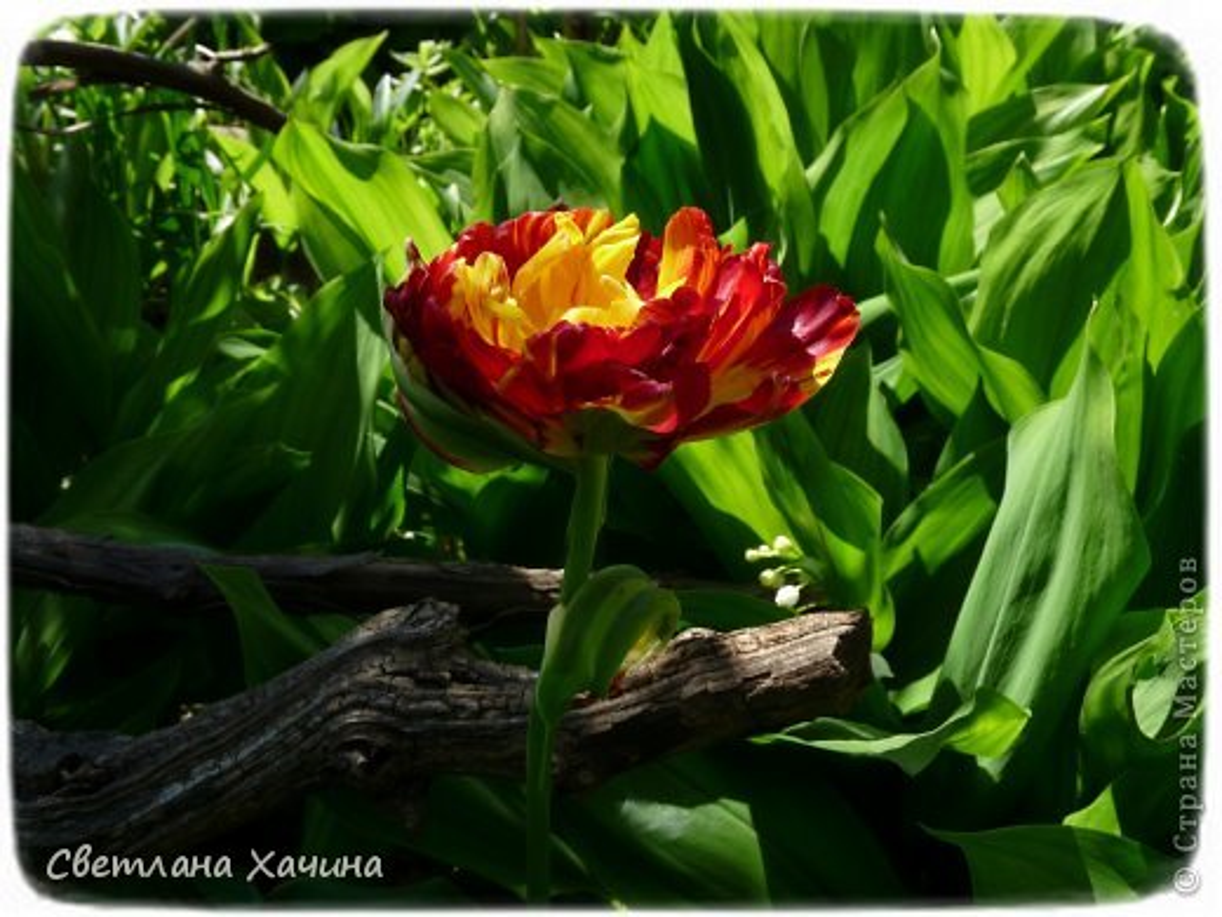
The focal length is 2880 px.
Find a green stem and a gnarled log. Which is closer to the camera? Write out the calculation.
Green stem: pixel (541, 725), depth ≈ 66.7 cm
Gnarled log: pixel (414, 730), depth ≈ 73.5 cm
Compare the depths: 66.7 < 73.5
Closer to the camera: green stem
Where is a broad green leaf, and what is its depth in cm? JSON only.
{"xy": [1049, 563], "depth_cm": 76.9}
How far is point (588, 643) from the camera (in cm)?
65.3
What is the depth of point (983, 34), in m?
1.068
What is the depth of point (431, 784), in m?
0.753
